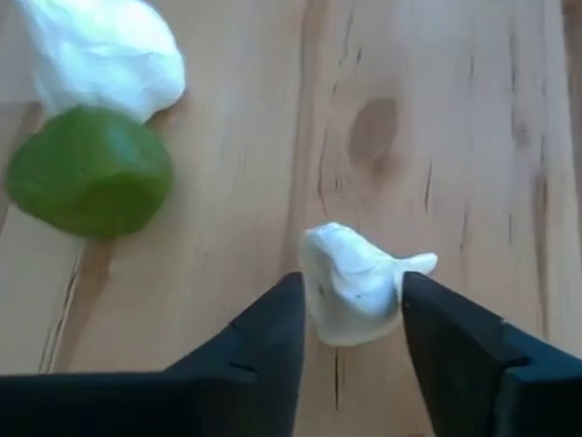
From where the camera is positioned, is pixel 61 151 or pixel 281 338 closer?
pixel 281 338

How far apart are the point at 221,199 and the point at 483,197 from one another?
92mm

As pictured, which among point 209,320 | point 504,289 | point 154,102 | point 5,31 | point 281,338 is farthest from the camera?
point 5,31

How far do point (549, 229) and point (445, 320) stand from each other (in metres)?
0.068

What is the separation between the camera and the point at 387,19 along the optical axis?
15.8 centimetres

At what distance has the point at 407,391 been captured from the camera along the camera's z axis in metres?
0.117

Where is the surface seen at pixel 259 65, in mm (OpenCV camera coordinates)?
(-13, -63, 168)

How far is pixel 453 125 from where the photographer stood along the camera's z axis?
137mm

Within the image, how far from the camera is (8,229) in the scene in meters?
0.178

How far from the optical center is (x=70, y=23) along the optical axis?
0.453 feet

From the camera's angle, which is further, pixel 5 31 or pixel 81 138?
pixel 5 31

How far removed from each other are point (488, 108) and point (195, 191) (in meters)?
0.111

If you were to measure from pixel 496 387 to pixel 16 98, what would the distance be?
23.1 centimetres

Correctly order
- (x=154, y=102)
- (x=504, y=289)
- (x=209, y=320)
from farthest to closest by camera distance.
1. (x=154, y=102)
2. (x=209, y=320)
3. (x=504, y=289)

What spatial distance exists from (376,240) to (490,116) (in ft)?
0.194

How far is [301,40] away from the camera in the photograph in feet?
0.545

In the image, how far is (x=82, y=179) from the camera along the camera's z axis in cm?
12.8

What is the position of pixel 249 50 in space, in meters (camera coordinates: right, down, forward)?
(-0.017, -0.071, 0.172)

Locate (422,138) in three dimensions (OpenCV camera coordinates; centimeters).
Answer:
(4.6, -2.8, 13.9)

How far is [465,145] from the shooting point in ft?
0.438

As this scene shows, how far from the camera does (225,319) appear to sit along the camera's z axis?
0.456 ft

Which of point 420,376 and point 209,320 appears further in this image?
point 209,320

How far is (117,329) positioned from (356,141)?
110 millimetres
